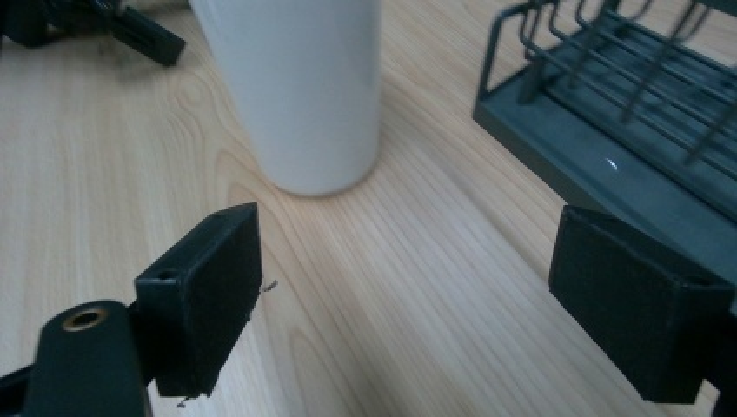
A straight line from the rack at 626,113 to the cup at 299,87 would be 15.3 cm long.
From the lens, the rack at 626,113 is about 17.8 cm away.
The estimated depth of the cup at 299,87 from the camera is 13.9 cm.
